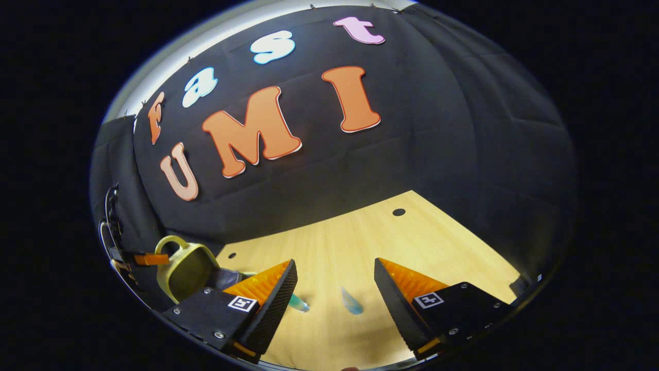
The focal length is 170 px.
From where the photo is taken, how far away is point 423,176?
70.4 centimetres

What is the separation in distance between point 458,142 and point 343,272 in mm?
734

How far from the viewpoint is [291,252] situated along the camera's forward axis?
60.7 centimetres

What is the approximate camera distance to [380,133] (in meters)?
0.602

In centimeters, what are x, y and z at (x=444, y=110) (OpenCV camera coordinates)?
(48.9, -38.5, 49.9)

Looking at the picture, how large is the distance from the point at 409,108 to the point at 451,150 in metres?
0.281

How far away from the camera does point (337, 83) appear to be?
0.499 metres

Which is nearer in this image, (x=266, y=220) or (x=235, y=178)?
(x=235, y=178)

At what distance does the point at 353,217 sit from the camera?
2.322 feet

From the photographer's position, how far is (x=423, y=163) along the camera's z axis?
0.672 meters

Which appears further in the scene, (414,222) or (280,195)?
(280,195)

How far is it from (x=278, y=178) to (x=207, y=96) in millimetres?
547

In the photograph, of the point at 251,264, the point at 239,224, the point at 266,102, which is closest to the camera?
the point at 266,102

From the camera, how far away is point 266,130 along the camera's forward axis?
55.2 centimetres

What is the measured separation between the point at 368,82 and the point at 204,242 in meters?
1.284

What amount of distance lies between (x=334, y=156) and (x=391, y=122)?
28.1 cm

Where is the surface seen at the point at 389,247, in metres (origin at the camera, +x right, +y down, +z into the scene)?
(0.185, 0.201, 0.462)

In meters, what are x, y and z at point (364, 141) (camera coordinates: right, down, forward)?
(0.135, -0.216, 0.613)

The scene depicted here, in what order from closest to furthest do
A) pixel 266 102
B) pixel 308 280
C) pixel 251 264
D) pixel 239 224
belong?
1. pixel 308 280
2. pixel 266 102
3. pixel 251 264
4. pixel 239 224

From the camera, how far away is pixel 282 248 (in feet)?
2.139

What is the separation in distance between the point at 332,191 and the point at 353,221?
17.1 cm

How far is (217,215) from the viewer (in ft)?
2.266

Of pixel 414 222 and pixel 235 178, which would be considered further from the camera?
pixel 235 178
